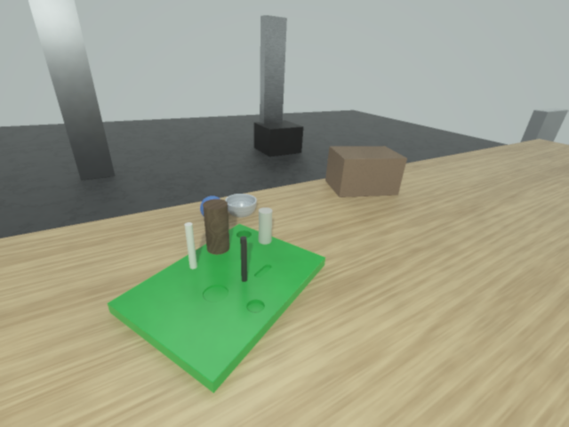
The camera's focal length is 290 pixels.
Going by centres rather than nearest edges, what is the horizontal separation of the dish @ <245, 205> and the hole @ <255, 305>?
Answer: Around 9 in
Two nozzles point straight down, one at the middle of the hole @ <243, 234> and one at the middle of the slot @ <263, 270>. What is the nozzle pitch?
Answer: Around 3 in
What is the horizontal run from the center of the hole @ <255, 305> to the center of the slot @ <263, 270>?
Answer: Around 2 in
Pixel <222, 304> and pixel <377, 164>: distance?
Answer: Around 16 in
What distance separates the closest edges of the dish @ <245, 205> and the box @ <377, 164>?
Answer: Around 7 in
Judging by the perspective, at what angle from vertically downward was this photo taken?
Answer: Around 62 deg
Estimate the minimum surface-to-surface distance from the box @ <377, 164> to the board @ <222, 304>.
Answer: Around 9 in
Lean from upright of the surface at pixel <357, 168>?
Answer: Around 0 deg
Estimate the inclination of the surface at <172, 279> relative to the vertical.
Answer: Around 90 deg
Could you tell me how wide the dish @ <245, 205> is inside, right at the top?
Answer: Around 2 in
